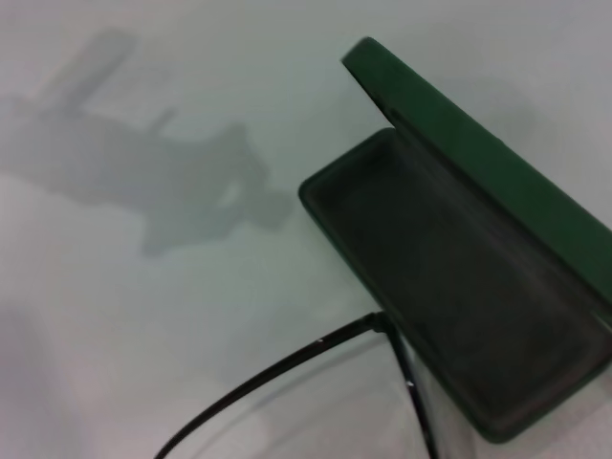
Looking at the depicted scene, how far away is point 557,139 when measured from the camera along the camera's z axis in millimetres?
263

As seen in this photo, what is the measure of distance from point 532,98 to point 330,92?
101 millimetres

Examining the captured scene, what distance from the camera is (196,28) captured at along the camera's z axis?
1.192ft

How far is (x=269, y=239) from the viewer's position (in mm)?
285

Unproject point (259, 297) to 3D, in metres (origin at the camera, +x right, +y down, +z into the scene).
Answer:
(-0.025, 0.032, 0.274)

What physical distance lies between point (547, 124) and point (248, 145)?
0.15 meters

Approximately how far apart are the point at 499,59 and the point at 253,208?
14.5cm

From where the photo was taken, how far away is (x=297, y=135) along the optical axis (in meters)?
0.30

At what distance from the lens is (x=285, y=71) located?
1.063 feet

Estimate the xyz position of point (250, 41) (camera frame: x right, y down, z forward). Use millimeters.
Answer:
(-37, -112, 343)

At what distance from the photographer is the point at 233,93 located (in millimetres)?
331

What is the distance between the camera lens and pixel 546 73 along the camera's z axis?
27.8cm

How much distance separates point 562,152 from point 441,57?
8.0 centimetres

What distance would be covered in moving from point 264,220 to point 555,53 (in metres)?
0.16

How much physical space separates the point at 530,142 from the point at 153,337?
19.9 cm

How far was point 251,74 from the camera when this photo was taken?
1.091ft

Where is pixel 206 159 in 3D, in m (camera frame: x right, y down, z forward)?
(-0.058, -0.039, 0.317)

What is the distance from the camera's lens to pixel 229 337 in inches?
10.64
